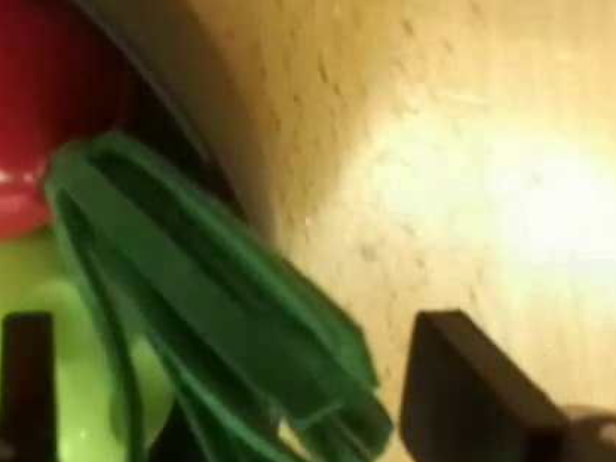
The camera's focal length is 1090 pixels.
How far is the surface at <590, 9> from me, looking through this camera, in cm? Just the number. 19.6
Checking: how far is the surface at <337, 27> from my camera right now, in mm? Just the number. 205
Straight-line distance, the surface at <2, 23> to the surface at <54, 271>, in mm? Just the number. 43
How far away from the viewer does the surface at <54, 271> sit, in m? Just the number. 0.183
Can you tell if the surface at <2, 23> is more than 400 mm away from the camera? Nope.
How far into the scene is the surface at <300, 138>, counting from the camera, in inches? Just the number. 8.6
